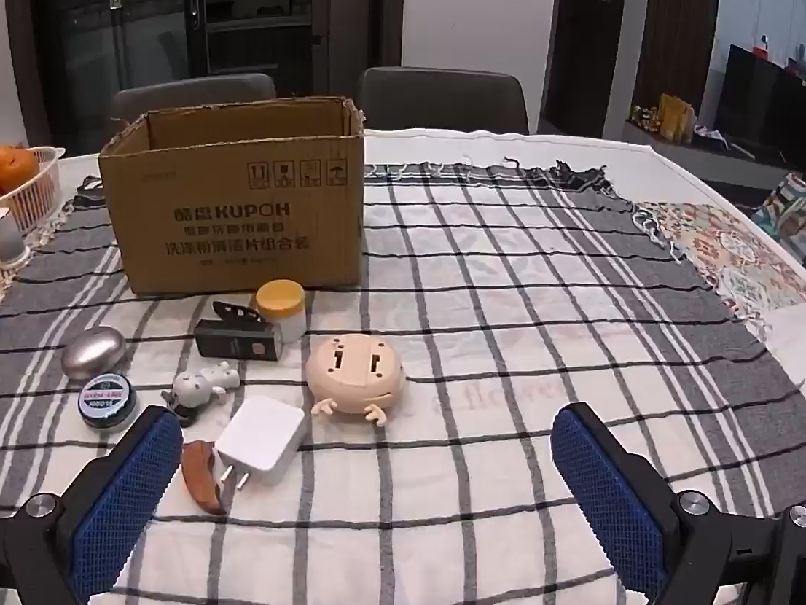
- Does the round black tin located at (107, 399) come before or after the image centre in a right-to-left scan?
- After.
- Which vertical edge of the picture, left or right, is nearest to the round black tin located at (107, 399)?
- Left.
